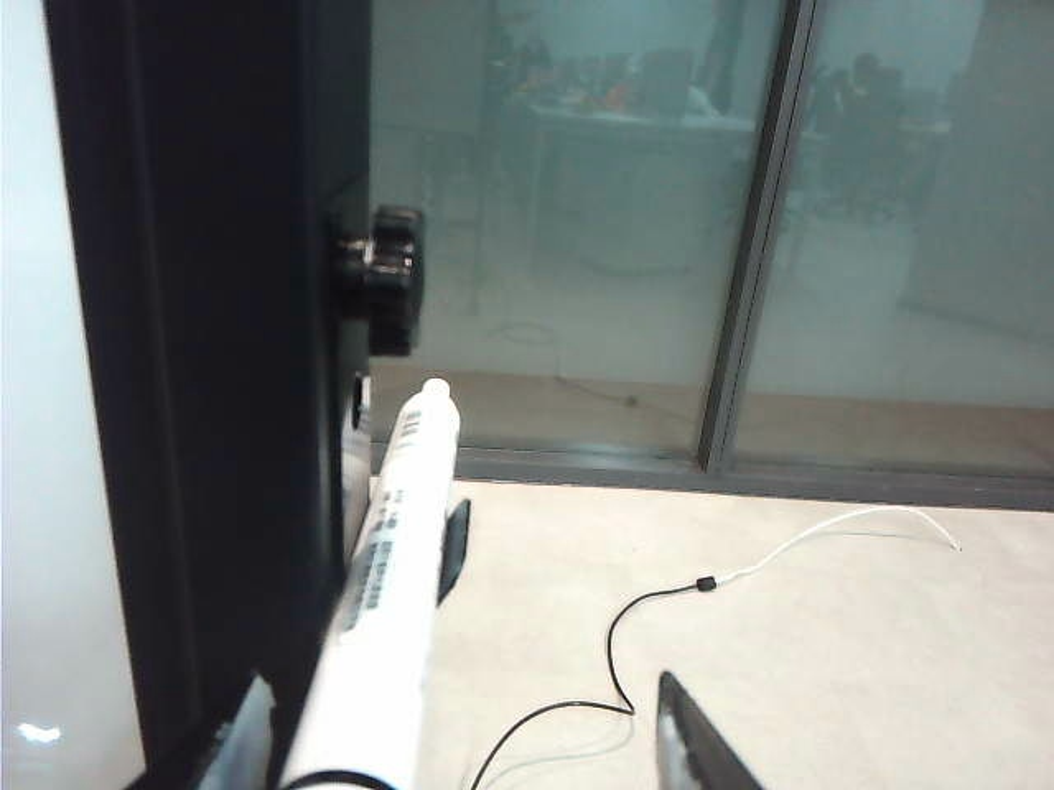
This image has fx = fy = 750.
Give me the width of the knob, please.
1.2 centimeters.
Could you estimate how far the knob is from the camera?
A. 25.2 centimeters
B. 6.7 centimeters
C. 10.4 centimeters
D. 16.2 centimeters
C
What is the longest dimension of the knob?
2.1 centimeters.
